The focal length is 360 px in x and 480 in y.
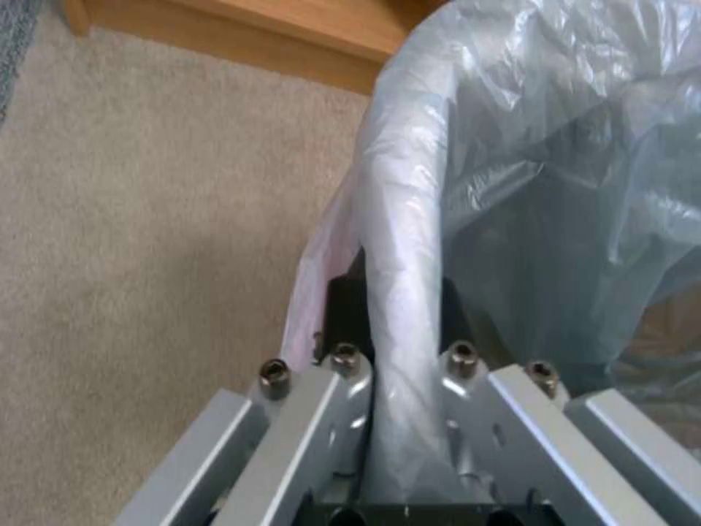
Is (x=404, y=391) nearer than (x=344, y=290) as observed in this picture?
Yes

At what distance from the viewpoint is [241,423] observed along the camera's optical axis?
8.1 cm

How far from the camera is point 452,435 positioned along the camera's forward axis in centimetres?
9.3

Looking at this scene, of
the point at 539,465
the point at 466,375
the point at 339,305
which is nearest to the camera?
the point at 539,465

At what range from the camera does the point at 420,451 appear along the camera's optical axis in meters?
0.091

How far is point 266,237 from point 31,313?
0.195m

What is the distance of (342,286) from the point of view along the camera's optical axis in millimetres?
123

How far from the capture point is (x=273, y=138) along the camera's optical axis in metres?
0.401

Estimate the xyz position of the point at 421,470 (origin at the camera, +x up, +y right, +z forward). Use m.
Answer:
(-0.041, 0.018, 0.091)

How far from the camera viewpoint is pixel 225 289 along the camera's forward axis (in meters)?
0.337

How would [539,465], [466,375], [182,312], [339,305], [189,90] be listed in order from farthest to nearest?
1. [189,90]
2. [182,312]
3. [339,305]
4. [466,375]
5. [539,465]

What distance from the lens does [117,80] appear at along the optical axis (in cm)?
36.0

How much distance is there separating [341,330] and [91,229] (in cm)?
30.9

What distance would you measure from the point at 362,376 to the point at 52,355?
0.304 m

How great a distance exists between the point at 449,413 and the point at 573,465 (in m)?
0.034

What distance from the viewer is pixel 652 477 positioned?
0.216 feet

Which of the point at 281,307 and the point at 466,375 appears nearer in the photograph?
the point at 466,375

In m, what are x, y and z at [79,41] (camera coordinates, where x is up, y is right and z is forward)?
(0.168, -0.277, 0.360)

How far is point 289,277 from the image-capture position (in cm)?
36.1

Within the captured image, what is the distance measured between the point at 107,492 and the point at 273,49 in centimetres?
35.1

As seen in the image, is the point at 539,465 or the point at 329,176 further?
the point at 329,176

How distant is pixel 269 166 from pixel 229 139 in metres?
0.047

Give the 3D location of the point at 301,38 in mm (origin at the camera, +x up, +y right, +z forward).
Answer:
(184, -54, 391)
